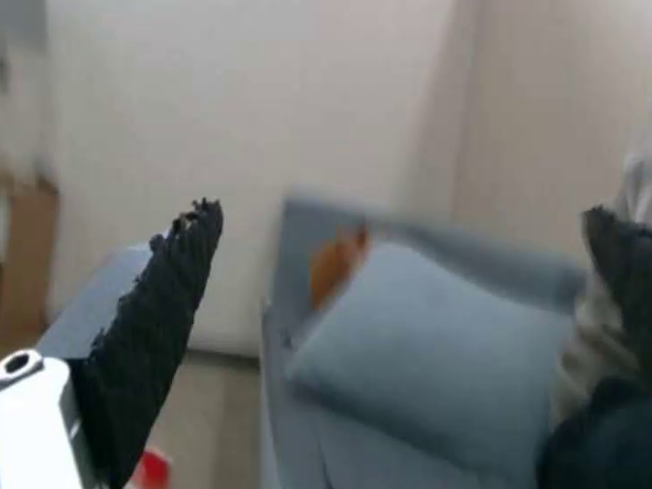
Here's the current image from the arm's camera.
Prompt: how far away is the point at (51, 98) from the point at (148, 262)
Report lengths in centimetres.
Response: 147.2 centimetres

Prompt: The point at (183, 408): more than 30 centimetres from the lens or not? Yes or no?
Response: yes

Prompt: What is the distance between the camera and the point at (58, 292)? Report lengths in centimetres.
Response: 89.7 centimetres

